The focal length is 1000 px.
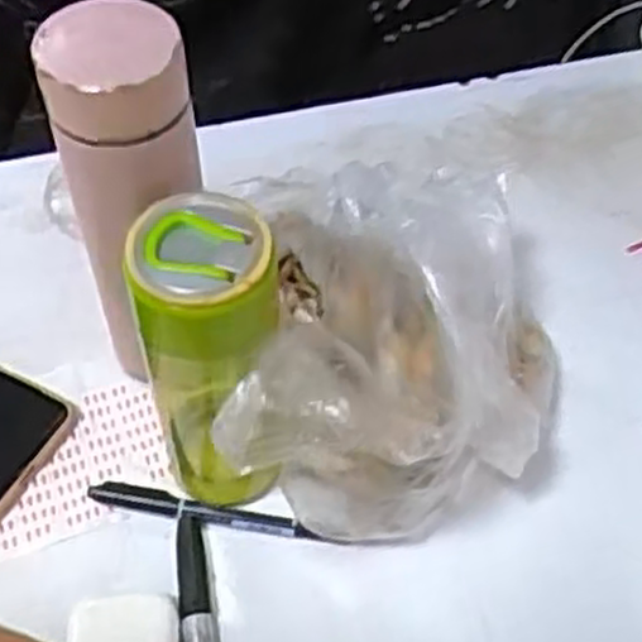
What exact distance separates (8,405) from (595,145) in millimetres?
450

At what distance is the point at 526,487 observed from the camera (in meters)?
0.562

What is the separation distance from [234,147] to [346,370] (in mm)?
319

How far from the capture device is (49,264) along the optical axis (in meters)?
0.662

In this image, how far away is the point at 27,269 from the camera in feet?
2.186

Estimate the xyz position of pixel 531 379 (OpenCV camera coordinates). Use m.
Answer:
(0.124, 0.035, 0.582)

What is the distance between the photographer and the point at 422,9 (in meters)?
1.564

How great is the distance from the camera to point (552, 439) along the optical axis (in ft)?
1.886

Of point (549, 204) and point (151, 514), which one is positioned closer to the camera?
point (151, 514)

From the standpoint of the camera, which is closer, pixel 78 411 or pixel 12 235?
pixel 78 411

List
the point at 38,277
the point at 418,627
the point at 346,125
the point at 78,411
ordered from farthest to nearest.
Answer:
the point at 346,125 → the point at 38,277 → the point at 78,411 → the point at 418,627

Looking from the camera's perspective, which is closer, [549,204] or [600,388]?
[600,388]

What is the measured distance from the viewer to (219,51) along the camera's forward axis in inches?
57.63

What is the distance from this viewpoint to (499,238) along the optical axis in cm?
56.4

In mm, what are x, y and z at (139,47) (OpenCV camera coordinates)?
(-78, -118, 430)

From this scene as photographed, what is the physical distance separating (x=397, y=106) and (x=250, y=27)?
2.622 ft

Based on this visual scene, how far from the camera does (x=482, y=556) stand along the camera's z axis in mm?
539

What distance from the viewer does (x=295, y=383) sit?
480 millimetres

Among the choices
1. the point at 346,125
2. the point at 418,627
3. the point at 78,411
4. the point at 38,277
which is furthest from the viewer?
the point at 346,125

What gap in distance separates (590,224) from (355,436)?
33.2cm

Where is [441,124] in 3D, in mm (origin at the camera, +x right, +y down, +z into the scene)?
(92, -150, 755)

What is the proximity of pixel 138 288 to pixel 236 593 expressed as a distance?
20.2 centimetres

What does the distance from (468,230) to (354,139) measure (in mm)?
222
